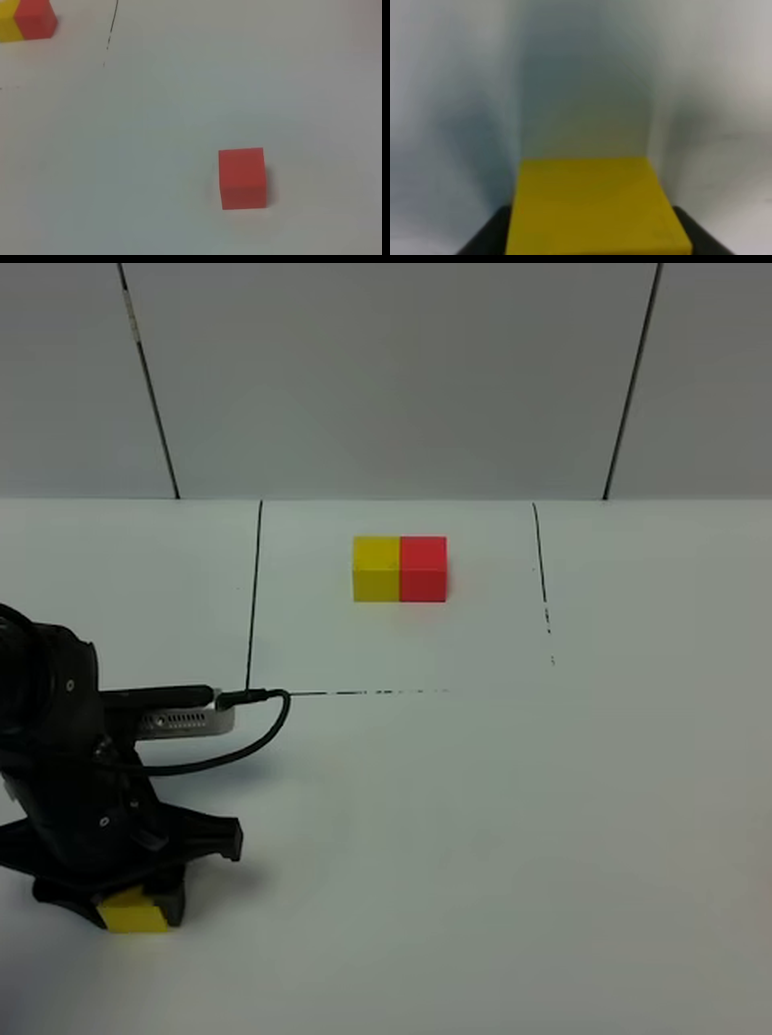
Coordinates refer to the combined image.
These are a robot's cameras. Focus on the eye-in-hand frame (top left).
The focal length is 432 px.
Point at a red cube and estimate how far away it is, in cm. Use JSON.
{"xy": [242, 178], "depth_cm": 33.9}
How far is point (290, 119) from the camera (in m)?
0.42
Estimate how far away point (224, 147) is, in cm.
40.9
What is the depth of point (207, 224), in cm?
35.9
